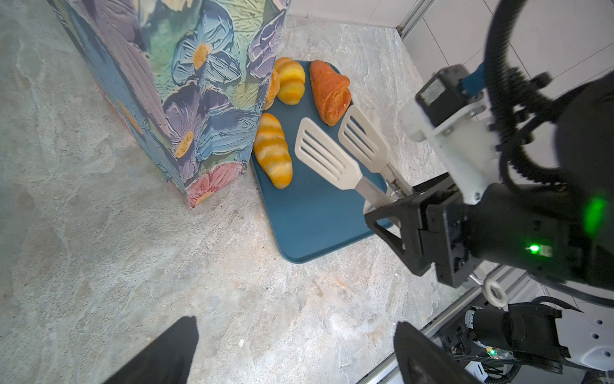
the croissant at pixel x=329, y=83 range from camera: 43.5 centimeters
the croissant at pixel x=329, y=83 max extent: 11.9 centimeters
